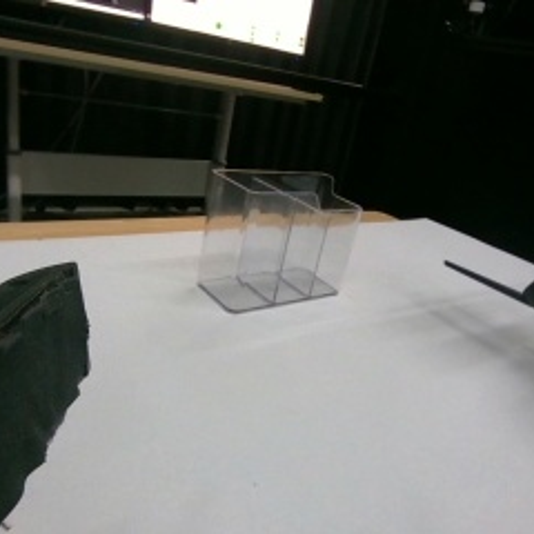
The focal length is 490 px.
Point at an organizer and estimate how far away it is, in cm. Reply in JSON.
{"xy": [281, 225], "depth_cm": 38.0}
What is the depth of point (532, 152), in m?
1.210
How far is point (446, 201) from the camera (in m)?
1.452
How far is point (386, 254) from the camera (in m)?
0.598
